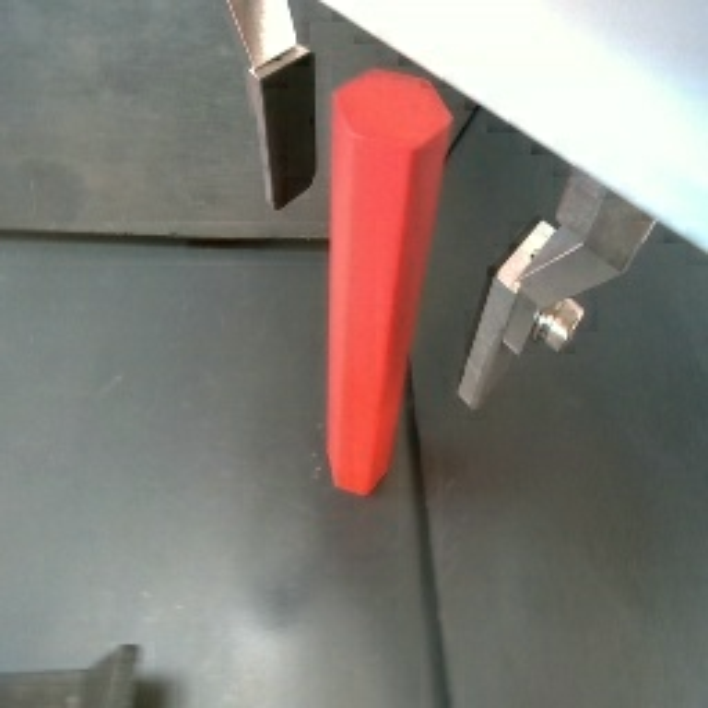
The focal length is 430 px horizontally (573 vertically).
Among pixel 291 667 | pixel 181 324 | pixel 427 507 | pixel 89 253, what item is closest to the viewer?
pixel 291 667

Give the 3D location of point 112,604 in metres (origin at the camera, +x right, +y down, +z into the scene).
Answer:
(-0.107, 0.085, 0.196)

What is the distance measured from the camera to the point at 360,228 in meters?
0.13

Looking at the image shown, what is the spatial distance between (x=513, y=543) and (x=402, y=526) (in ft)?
0.19

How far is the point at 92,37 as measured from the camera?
0.29 meters

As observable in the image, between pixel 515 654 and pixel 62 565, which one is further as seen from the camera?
pixel 62 565

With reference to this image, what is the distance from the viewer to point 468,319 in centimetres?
23.6

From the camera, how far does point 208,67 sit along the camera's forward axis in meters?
0.29

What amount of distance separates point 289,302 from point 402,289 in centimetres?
16.0

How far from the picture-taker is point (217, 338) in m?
0.27

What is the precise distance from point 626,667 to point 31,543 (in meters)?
0.25

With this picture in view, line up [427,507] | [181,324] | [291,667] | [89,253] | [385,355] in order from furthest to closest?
1. [89,253]
2. [181,324]
3. [427,507]
4. [291,667]
5. [385,355]

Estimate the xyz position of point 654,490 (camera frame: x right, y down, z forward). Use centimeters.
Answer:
(10.8, 3.5, 15.0)

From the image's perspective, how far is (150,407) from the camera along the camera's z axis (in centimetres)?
24.7

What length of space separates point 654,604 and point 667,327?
0.08m

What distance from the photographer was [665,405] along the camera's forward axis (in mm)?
157

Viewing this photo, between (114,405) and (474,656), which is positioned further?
(114,405)

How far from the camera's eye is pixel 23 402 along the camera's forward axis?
0.24 m

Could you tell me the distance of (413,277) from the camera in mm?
141

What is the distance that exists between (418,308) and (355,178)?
0.16 metres

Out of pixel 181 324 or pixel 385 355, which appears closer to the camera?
pixel 385 355

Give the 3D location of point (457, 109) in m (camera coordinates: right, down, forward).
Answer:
(0.077, -0.128, 0.296)

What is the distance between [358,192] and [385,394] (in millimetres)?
72
